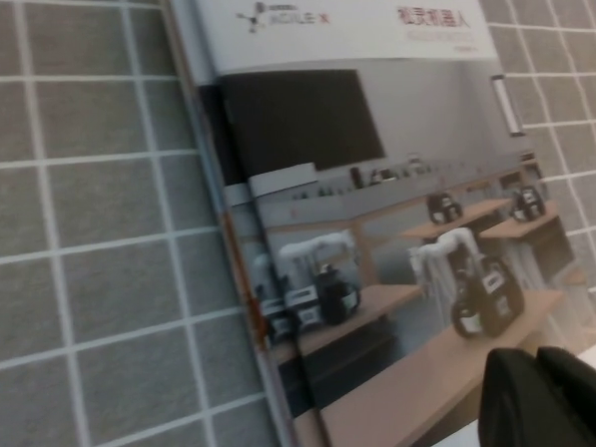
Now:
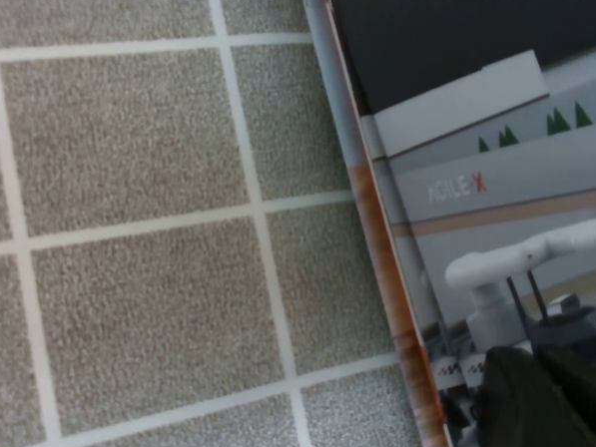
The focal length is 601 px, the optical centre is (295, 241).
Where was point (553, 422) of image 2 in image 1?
on the gripper
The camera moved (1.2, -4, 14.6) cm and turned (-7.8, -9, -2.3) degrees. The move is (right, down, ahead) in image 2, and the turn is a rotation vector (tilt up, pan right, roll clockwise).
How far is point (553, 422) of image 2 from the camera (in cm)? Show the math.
Match in image 1: it moves with the camera, so can't triangulate
Depth by eye ≈ 8.3 cm
